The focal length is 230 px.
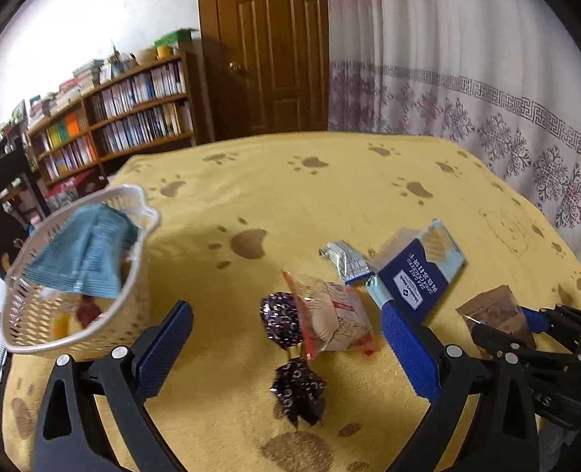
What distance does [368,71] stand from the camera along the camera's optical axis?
949 millimetres

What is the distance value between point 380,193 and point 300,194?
108 mm

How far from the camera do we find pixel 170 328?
3.17 inches

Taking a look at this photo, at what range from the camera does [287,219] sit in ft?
0.843

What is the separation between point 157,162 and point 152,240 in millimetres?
227

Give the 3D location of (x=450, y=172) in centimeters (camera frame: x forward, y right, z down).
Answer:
(34.9, 29.8, -11.8)

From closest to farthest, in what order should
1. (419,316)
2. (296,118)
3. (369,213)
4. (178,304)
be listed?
(178,304) < (419,316) < (369,213) < (296,118)

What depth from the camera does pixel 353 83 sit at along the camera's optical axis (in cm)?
103.0

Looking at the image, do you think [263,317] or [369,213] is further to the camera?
[369,213]

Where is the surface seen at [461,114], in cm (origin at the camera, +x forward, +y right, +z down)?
(46.8, 49.0, -34.5)

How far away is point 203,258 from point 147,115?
1.503 meters

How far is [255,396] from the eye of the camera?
0.409 ft

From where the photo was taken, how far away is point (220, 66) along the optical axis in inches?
46.66

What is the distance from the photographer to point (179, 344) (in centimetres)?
8.6

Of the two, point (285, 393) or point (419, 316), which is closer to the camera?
point (285, 393)

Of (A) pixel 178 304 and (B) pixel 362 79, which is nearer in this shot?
(A) pixel 178 304

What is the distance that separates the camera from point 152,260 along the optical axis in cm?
21.0

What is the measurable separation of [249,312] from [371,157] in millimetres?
336

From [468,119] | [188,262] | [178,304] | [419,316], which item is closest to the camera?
[178,304]

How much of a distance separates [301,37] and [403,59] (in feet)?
2.624

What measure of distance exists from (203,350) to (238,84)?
1597mm

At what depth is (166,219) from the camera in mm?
259

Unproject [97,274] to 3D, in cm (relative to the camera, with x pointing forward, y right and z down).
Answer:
(10.6, -11.8, 2.4)
